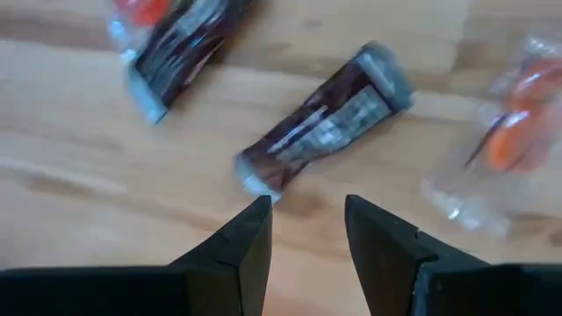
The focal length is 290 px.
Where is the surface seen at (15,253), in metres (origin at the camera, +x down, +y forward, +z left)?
(0.084, 0.248, 0.239)

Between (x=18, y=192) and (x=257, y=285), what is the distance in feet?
0.788

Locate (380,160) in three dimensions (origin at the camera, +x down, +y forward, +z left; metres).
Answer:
(0.001, 0.131, -0.044)

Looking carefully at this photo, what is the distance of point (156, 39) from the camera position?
12.9 cm

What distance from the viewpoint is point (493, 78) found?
10.8 cm

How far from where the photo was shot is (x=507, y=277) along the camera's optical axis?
38mm

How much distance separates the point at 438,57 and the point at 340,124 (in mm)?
46

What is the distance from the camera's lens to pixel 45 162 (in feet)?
0.637

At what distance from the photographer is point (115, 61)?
14.9cm

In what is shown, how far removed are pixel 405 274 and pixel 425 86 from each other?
0.082 m

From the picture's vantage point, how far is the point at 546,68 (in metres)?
0.103

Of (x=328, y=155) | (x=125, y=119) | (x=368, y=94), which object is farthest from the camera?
(x=125, y=119)

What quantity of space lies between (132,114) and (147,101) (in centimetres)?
2.4

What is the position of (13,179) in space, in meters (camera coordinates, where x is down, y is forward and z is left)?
(0.016, 0.210, 0.203)

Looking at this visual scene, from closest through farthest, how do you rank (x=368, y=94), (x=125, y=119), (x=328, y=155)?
(x=368, y=94), (x=328, y=155), (x=125, y=119)

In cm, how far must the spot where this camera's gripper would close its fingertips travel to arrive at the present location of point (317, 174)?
3.5

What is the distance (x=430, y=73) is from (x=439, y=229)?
0.243 ft

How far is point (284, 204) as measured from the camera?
15.5cm

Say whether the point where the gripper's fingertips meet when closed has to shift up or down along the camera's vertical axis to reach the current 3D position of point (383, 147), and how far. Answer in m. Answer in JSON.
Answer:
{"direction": "up", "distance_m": 0.023}

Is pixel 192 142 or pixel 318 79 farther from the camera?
pixel 192 142

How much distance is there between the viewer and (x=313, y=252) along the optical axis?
16.1cm

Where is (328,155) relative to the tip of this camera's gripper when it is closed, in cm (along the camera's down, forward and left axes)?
(-1.9, 2.8, -1.0)

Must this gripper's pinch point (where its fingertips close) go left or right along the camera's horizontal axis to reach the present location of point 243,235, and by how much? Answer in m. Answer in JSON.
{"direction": "left", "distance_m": 0.021}

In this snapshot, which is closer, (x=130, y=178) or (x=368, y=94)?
(x=368, y=94)

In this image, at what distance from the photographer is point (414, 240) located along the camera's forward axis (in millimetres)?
69

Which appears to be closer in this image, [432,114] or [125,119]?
[432,114]

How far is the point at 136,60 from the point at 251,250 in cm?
11.8
